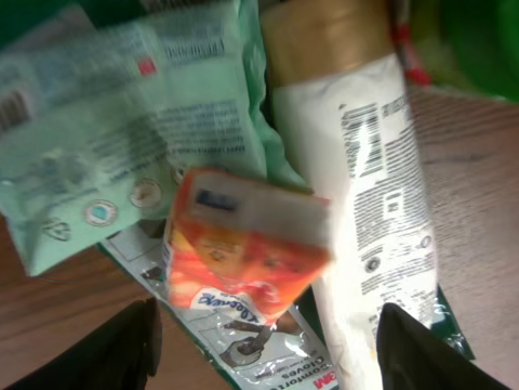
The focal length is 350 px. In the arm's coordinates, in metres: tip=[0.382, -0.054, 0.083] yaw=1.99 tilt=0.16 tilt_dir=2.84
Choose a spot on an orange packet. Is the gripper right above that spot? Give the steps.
Orange packet: at (247, 236)
Spot straight below the gripper: (252, 278)
Offset right in the picture ≈ -0.002 m
Offset up in the picture ≈ 0.015 m
Picture right, in the arm's axes = (cos(yaw), sin(yaw)) = (cos(1.99), sin(1.99)) = (-0.407, 0.913)
Picture up, in the arm's axes = (-sin(yaw), cos(yaw)) = (-0.913, -0.407)
Move = offset right · picture right + offset up · picture up = -0.002 · (-0.407, 0.913) + 0.015 · (-0.913, -0.407) = (-0.013, -0.008) m
New position = tip + move = (0.382, -0.054) + (-0.013, -0.008) = (0.369, -0.062) m
Distance to move = √((-0.013)² + (-0.008)²) = 0.015 m
Lined up (within 0.02 m)? 0.015 < 0.02, so yes
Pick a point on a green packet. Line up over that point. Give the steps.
Green packet: at (88, 115)
Spot straight below the gripper: (252, 278)
Offset right in the picture ≈ -0.055 m
Offset up in the picture ≈ 0.051 m
Picture right, in the arm's axes = (cos(yaw), sin(yaw)) = (cos(1.99), sin(1.99)) = (-0.407, 0.913)
Picture up, in the arm's axes = (-sin(yaw), cos(yaw)) = (-0.913, -0.407)
Move = offset right · picture right + offset up · picture up = -0.055 · (-0.407, 0.913) + 0.051 · (-0.913, -0.407) = (-0.024, -0.071) m
New position = tip + move = (0.382, -0.054) + (-0.024, -0.071) = (0.358, -0.125) m
Distance to move = √((-0.024)² + (-0.071)²) = 0.075 m
Already lined up (within 0.02 m)? 0.075 ≥ 0.02, so no
